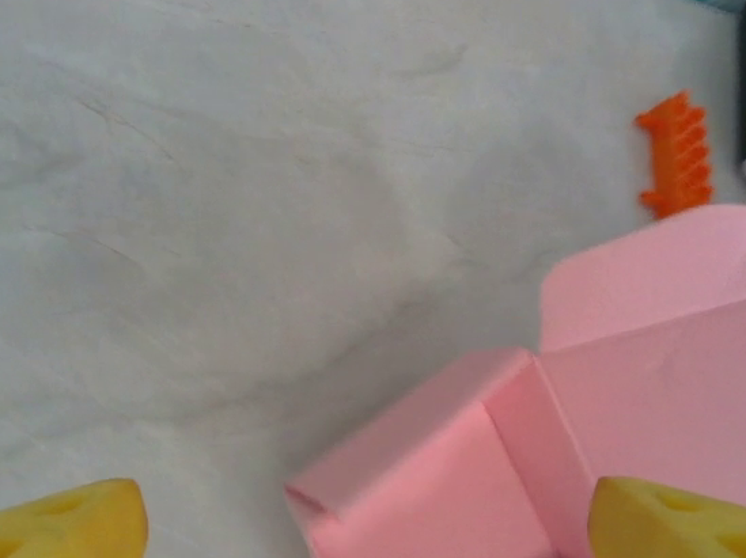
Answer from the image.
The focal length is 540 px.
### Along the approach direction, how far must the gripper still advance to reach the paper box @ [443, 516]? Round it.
~0.11 m

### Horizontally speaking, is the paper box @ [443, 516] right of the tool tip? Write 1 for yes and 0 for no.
1

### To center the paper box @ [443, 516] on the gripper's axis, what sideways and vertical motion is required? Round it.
right by 0.04 m, down by 0.12 m

